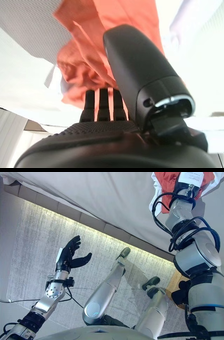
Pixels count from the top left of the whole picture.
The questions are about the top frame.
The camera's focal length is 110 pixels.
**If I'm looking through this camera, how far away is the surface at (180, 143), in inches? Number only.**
1.9

